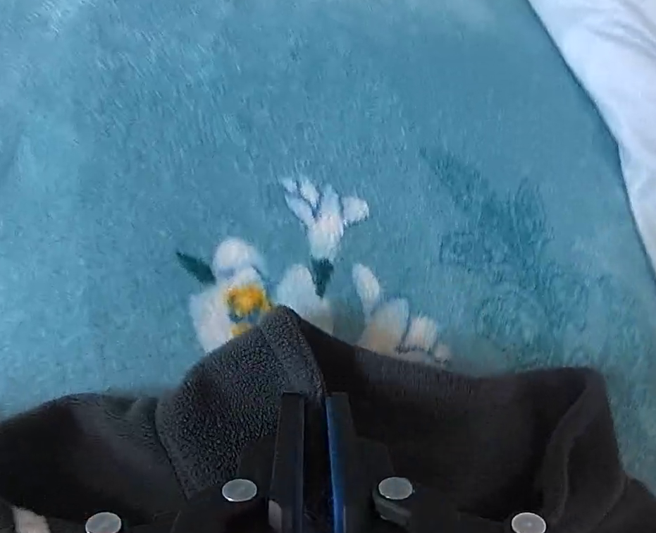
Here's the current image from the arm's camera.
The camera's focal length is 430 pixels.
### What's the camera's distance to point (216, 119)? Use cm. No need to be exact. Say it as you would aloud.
sixteen centimetres

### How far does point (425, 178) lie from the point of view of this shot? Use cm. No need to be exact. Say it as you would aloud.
seventeen centimetres

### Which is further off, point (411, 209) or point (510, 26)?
point (510, 26)

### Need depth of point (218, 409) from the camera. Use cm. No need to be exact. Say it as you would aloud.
twelve centimetres

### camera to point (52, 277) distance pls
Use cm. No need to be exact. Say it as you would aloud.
thirteen centimetres

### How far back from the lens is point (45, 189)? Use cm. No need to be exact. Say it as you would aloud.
fourteen centimetres

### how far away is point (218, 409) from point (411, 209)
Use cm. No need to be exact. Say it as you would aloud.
ten centimetres

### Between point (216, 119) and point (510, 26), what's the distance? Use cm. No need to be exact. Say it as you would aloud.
twenty centimetres

